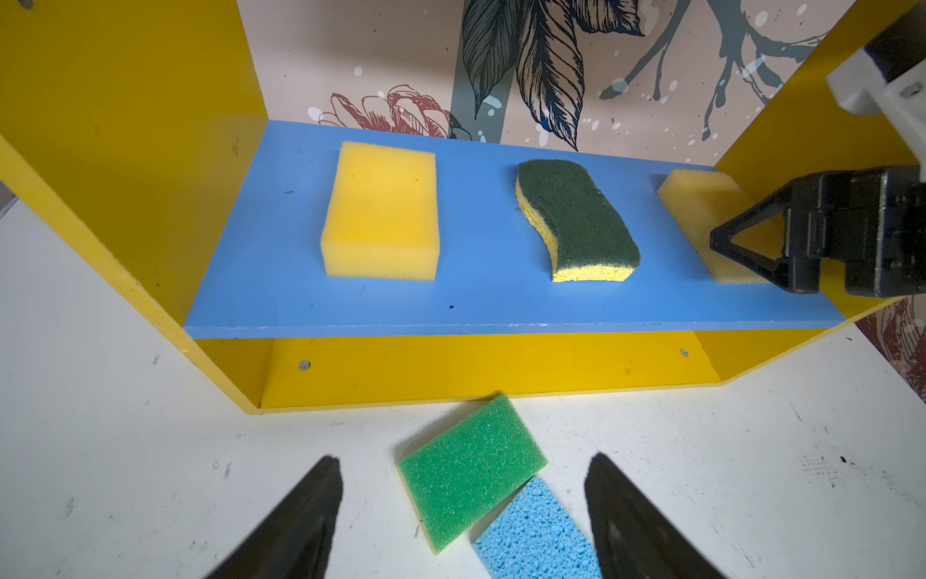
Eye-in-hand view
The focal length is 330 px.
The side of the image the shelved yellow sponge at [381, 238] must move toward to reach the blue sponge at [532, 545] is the right.
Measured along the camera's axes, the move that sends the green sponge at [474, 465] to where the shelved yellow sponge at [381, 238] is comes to 6cm left, 17cm up and 8cm back.
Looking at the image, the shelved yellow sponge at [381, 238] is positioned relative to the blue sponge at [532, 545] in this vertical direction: up.
